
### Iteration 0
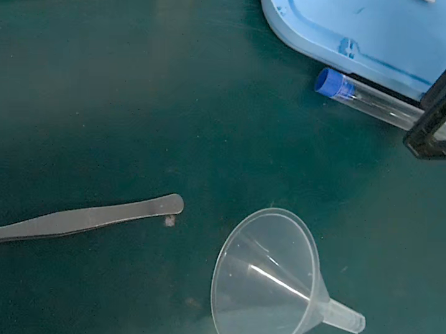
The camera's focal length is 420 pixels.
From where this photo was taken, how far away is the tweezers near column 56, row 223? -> 194 mm
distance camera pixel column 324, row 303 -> 232 mm

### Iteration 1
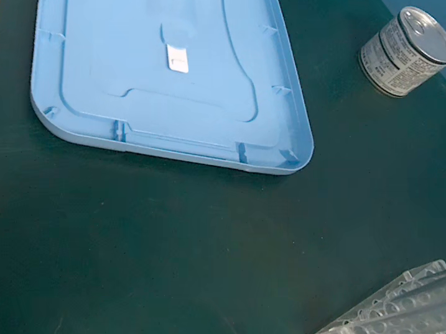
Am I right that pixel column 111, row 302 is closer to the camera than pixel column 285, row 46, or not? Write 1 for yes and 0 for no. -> 1
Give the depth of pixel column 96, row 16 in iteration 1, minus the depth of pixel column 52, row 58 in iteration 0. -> 121 mm
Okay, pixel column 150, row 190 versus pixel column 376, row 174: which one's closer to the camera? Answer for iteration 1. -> Pixel column 150, row 190
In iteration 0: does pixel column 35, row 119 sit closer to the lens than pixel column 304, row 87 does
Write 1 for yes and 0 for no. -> 1
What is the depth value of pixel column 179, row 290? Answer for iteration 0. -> 211 mm
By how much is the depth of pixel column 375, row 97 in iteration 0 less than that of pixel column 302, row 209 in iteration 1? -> 86 mm
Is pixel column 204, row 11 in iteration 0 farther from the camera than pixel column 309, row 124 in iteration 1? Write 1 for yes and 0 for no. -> 0
